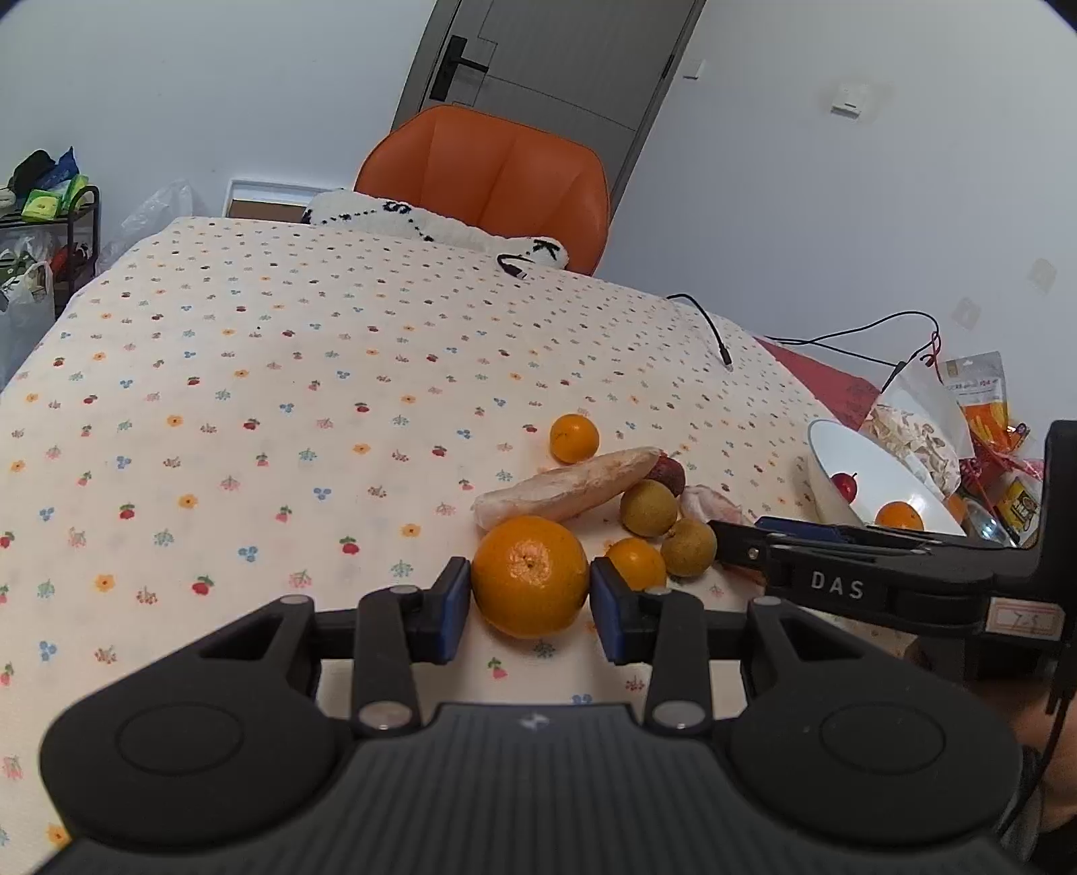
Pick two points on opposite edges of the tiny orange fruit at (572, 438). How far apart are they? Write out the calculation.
Real size ≈ 2.5 cm
Endpoints: (549, 438), (599, 438)
Apparent size = 599 − 549 = 50 px
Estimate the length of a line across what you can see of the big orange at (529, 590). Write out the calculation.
Real size ≈ 3.7 cm
Endpoints: (529, 516), (529, 637)
Apparent size = 637 − 516 = 121 px
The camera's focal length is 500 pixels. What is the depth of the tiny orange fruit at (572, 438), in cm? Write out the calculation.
Distance from the camera = focal length × real size / apparent size = 500 × 2.5 / 50 = 25.0 cm
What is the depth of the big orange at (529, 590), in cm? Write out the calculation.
Distance from the camera = focal length × real size / apparent size = 500 × 3.7 / 121 = 15.3 cm
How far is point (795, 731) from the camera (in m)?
0.051
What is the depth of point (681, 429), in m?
0.338
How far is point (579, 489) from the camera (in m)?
0.202
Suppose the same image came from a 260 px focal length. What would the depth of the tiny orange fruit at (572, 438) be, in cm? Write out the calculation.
Distance from the camera = focal length × real size / apparent size = 260 × 2.5 / 50 = 13.0 cm
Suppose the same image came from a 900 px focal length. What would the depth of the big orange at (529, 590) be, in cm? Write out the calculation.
Distance from the camera = focal length × real size / apparent size = 900 × 3.7 / 121 = 27.5 cm
